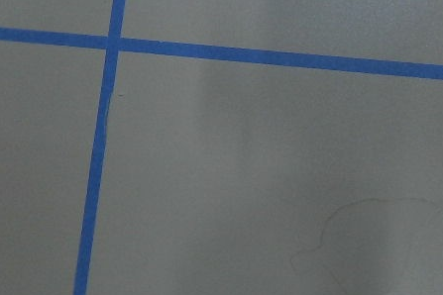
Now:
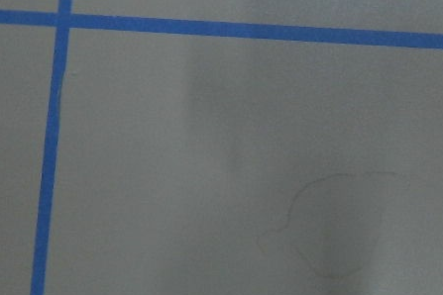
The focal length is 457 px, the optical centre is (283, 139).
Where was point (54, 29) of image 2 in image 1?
[104, 51]
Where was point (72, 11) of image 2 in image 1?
[122, 35]
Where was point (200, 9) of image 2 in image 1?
[243, 37]
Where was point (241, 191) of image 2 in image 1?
[276, 212]
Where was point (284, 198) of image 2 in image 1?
[318, 220]
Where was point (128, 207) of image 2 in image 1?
[168, 223]
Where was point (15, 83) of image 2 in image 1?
[65, 102]
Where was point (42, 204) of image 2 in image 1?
[86, 217]
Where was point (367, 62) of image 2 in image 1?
[401, 92]
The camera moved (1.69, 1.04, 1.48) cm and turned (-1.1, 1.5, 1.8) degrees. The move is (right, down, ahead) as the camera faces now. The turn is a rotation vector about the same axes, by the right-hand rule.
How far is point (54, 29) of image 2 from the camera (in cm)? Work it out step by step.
Match in image 1: (104, 51)
Lens distortion: small
Corrected for the turn = (104, 51) rotated by (1.1, -1.5, -1.8) degrees = (86, 47)
Shift in x = 86 - 54 = 32 px
Pixels from centre = 86 - 283 = -197 px
Depth = (focal length · move right - pixels from centre · move ahead) / shift = (457 · 1.69 - (-197) · 1.48) / 32 = (772.33 - (-291.56)) / 32 = 1063.89 / 32 = 33.2 cm
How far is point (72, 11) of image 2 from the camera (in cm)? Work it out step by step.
Match in image 1: (122, 35)
Lens distortion: small
Corrected for the turn = (122, 35) rotated by (1.1, -1.5, -1.8) degrees = (104, 30)
Shift in x = 104 - 72 = 32 px
Pixels from centre = 104 - 283 = -179 px
Depth = (focal length · move right - pixels from centre · move ahead) / shift = (457 · 1.69 - (-179) · 1.48) / 32 = (772.33 - (-264.92)) / 32 = 1037.25 / 32 = 32.4 cm
